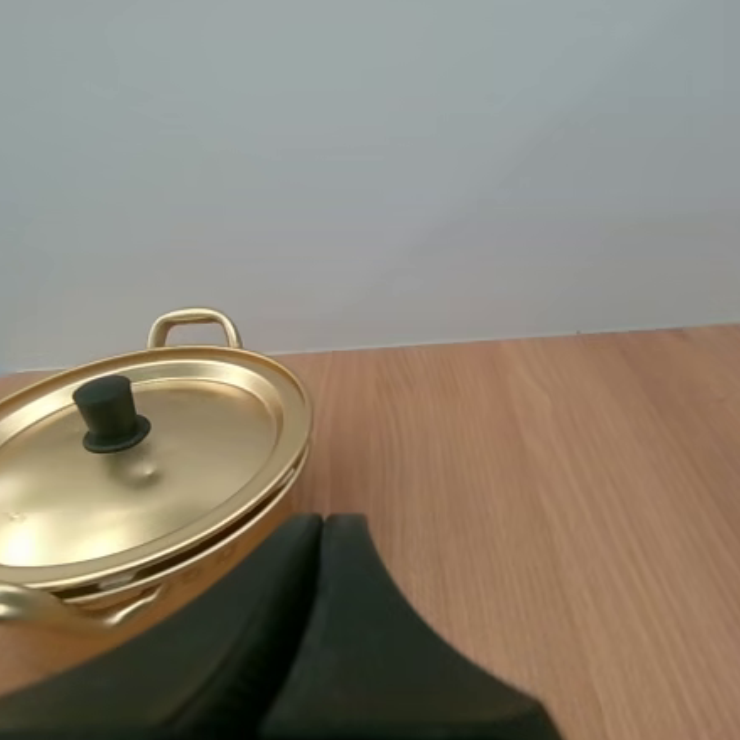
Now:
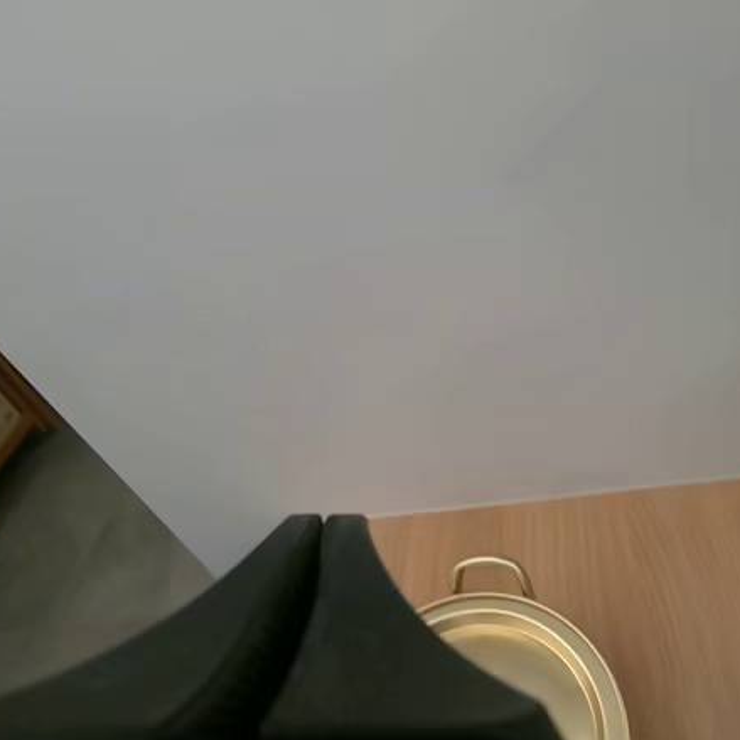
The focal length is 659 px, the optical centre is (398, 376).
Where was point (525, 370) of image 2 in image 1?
[281, 155]
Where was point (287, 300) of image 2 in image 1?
[15, 0]
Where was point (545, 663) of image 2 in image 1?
[239, 401]
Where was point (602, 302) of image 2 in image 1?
[365, 73]
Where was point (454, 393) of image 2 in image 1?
[202, 178]
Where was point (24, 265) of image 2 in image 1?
out of view
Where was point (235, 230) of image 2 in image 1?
out of view
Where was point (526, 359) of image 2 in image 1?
[284, 141]
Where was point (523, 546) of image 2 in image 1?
hidden
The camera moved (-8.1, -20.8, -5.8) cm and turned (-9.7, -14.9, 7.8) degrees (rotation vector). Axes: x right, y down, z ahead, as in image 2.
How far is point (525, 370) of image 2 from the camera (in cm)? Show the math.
Match in image 1: (281, 155)
Lens distortion: small
Corrected for the turn = (281, 155) rotated by (9.7, 14.9, -7.8) degrees = (413, 35)
Disparity in y = 35 - 370 = -335 px
Pixels from centre = 35 - 376 = -341 px
Depth = (focal length × move down - pixels from centre × move ahead) / disparity = (659 × (-20.8) - (-341) × (-5.8)) / (-335) = (-13707.2 - 1977.8) / (-335) = -15685 / (-335) = 46.8 cm
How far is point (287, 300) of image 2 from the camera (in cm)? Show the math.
Match in image 1: (15, 0)
Lens distortion: small
Corrected for the turn = (15, 0) rotated by (9.7, 14.9, -7.8) degrees = (139, -60)
Disparity in y = -60 - 300 = -360 px
Pixels from centre = -60 - 376 = -436 px
Depth = (focal length × move down - pixels from centre × move ahead) / disparity = (659 × (-20.8) - (-436) × (-5.8)) / (-360) = (-13707.2 - 2528.8) / (-360) = -16236 / (-360) = 45.1 cm
